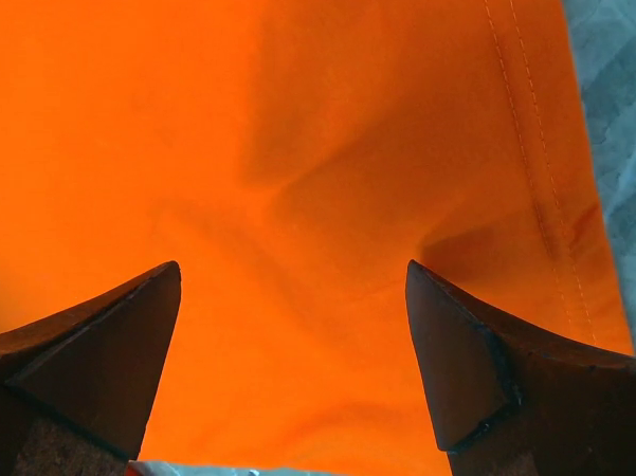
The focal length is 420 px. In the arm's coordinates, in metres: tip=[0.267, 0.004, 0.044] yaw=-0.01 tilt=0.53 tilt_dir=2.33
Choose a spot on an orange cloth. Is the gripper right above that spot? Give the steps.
Orange cloth: pixel (291, 132)
Where the gripper would land: (323, 229)
Gap right in the image ≈ -0.012 m
Gap up in the image ≈ 0.041 m
Image right, in the arm's axes = (cos(yaw), sin(yaw)) = (cos(-0.01), sin(-0.01)) = (1.000, -0.010)
Image up, in the arm's axes = (-sin(yaw), cos(yaw)) = (0.010, 1.000)
Move = gap right × image right + gap up × image up = -0.012 × (1.000, -0.010) + 0.041 × (0.010, 1.000) = (-0.012, 0.041) m
New position = tip + move = (0.267, 0.004) + (-0.012, 0.041) = (0.255, 0.045) m
Length of the move = √((-0.012)² + 0.041²) = 0.043 m
Lined up (within 0.02 m)? 0.043 ≥ 0.02, so no
